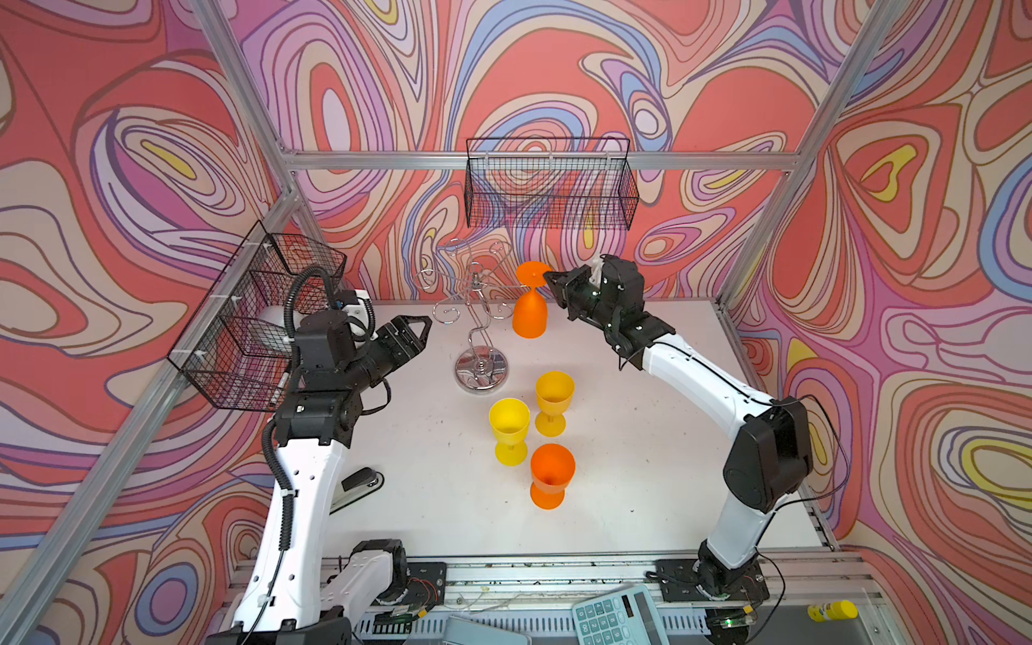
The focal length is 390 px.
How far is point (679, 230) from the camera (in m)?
1.095
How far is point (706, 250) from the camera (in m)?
1.153
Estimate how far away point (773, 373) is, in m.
1.049
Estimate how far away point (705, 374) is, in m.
0.549
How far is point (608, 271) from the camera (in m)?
0.633
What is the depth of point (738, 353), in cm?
115.2
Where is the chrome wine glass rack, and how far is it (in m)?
(480, 369), 1.050 m
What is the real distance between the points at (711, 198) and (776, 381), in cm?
51.0
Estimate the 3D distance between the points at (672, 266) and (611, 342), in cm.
66.3
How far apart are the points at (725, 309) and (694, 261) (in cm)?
23.1
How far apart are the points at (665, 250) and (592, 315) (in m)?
0.578
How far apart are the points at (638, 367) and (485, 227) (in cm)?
64.4
